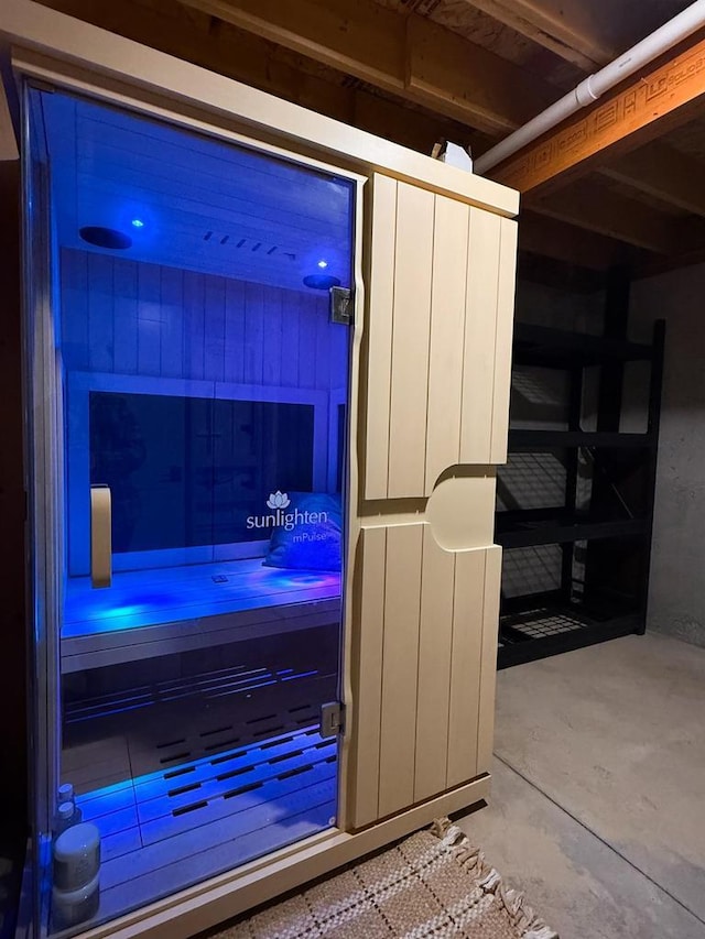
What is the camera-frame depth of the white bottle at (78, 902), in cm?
98.6
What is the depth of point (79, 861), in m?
1.014
